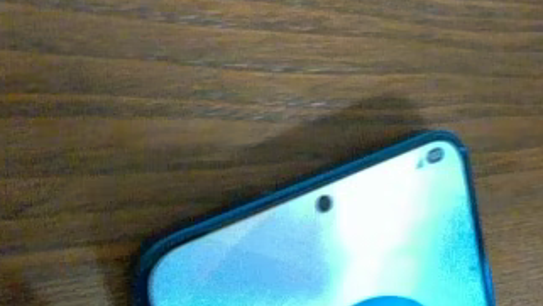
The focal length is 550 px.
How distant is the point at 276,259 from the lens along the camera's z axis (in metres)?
0.099

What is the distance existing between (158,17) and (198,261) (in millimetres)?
42

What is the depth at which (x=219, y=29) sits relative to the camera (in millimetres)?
104

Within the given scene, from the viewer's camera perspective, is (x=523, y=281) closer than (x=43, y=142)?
No

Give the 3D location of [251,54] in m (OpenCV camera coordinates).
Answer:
(-0.003, -0.018, 0.107)

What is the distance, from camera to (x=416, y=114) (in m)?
0.125

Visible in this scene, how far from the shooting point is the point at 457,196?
116 millimetres

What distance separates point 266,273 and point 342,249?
0.016 metres

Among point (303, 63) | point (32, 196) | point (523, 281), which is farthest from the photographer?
point (523, 281)

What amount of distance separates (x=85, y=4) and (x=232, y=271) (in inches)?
1.96

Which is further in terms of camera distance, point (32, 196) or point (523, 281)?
point (523, 281)

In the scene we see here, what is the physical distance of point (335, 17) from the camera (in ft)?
0.375

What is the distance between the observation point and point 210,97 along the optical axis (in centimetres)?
10.4

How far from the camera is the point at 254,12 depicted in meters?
0.107

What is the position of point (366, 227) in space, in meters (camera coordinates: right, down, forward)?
(0.019, 0.015, 0.107)

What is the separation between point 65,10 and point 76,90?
0.040ft

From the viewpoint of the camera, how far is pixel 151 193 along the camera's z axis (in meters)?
0.099

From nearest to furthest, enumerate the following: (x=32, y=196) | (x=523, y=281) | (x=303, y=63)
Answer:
(x=32, y=196) < (x=303, y=63) < (x=523, y=281)

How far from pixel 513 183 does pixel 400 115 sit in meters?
0.042

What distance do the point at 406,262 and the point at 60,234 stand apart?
0.066 m

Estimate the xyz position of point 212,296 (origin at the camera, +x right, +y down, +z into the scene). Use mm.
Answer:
(-10, 25, 94)

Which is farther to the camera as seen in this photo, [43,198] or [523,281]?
[523,281]

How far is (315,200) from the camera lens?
0.334ft
